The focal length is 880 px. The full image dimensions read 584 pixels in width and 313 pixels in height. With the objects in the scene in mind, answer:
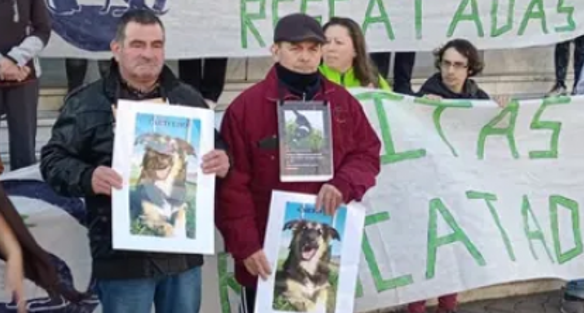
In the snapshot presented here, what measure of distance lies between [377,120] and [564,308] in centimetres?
196

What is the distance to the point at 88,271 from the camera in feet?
14.9

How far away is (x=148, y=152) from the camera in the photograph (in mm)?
3442

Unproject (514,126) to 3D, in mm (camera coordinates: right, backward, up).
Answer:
(1280, -5262, 179)

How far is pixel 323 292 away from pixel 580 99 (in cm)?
243

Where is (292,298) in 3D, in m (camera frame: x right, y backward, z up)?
(0.00, -3.81, -0.61)

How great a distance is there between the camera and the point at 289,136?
3.74 meters

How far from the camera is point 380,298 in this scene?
4868mm

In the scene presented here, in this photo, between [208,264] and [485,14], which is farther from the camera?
[485,14]

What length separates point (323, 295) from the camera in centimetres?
382

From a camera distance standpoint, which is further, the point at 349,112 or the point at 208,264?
the point at 208,264

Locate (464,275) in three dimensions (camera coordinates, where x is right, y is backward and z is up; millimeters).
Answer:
(944, -5004, -655)

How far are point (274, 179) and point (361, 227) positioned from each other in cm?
43

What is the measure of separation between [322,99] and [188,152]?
68 cm

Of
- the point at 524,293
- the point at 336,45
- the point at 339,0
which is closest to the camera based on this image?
the point at 336,45

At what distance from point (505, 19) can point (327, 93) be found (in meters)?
4.53

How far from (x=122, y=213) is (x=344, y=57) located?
5.45 ft

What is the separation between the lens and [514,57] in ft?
30.5

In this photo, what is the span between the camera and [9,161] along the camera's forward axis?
5.77 metres

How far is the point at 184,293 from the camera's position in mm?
3696

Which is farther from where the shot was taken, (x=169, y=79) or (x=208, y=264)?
(x=208, y=264)

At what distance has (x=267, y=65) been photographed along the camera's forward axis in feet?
27.6

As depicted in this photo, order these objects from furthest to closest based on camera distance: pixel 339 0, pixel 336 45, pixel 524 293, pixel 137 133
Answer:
pixel 339 0
pixel 524 293
pixel 336 45
pixel 137 133
